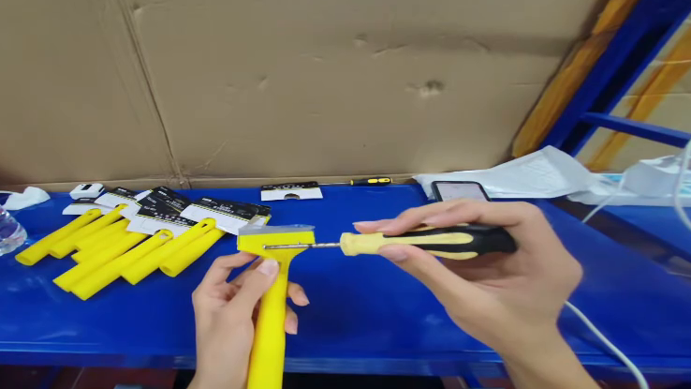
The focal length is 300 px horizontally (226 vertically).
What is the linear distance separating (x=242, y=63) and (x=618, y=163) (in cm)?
74.2

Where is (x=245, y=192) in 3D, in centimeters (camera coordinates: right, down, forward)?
(-21.6, -0.5, 61.5)

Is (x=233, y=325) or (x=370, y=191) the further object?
(x=370, y=191)

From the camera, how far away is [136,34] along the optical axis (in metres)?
0.35

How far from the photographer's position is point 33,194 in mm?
446

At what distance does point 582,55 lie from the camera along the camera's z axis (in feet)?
1.76

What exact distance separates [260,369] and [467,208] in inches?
9.05

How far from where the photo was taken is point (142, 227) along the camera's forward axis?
1.220ft

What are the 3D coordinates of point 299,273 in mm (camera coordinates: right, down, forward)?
(-70, 156, 439)

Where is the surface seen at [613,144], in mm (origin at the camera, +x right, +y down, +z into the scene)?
(447, -118, 692)

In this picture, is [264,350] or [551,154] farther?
[551,154]

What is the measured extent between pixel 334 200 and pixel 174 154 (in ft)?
1.07

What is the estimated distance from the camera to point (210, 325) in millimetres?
233

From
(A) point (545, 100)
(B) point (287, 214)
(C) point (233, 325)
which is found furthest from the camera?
(A) point (545, 100)

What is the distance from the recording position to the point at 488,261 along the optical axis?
241 mm

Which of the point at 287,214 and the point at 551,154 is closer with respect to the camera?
the point at 287,214

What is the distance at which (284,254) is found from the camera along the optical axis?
0.926ft

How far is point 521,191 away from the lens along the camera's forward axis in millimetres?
637

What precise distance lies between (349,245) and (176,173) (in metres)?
0.46

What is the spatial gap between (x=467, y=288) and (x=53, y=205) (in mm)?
716

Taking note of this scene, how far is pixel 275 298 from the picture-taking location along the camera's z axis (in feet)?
0.86

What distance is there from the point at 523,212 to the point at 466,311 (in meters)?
0.09

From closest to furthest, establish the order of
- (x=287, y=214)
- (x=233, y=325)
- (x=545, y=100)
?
(x=233, y=325) < (x=287, y=214) < (x=545, y=100)
